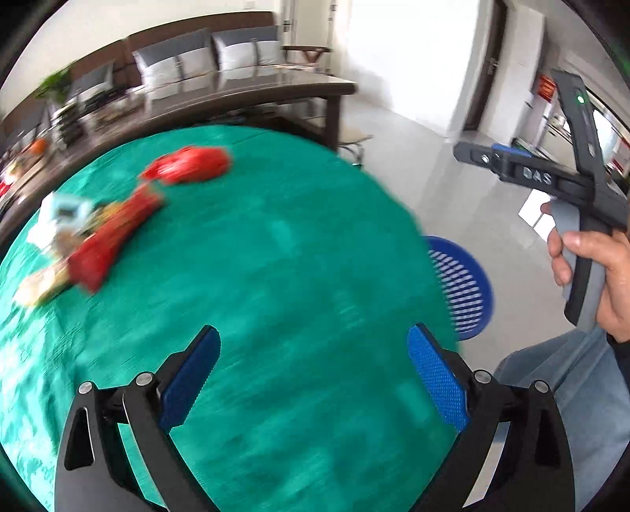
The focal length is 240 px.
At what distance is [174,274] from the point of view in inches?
6.43

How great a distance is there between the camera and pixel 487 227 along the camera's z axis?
1.009m

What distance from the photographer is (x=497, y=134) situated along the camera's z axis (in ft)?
7.071

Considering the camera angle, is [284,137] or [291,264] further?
[284,137]

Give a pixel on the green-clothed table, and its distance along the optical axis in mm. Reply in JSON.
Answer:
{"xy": [295, 244], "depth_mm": 190}

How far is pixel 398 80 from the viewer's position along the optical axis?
70.64 inches

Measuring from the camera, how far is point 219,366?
12.6 centimetres

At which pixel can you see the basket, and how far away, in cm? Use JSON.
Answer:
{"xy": [465, 284], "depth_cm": 51.8}

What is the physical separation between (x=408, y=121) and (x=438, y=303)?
94.43 inches

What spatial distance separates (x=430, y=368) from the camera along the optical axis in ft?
0.280

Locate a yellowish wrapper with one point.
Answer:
(37, 286)

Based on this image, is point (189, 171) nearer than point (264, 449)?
No

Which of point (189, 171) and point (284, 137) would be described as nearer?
point (189, 171)

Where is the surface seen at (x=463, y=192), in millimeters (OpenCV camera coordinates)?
(877, -420, 1184)

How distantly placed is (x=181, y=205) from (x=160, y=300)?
0.365ft

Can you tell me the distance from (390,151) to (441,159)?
42.4 cm

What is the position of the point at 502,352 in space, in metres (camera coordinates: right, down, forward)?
(0.645, 0.304, 0.603)

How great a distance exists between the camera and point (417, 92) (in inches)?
68.03

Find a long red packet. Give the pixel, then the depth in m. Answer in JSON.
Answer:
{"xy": [114, 240], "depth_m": 0.157}

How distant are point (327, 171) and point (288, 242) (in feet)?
0.401

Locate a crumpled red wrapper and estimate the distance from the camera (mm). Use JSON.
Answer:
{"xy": [189, 164], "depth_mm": 220}

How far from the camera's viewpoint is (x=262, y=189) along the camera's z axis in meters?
0.235
